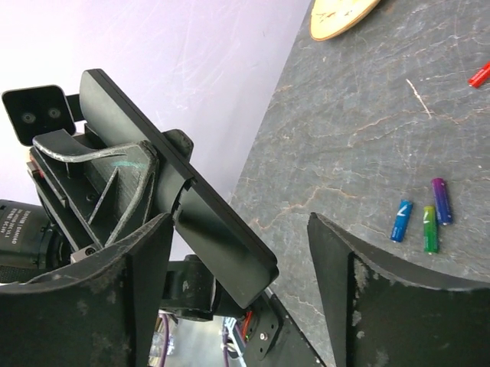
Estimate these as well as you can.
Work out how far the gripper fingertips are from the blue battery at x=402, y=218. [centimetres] 21
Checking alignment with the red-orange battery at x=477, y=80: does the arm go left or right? right
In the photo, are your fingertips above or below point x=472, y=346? above
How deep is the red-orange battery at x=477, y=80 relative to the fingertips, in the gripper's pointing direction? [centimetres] 16
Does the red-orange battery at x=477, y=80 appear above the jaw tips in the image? yes
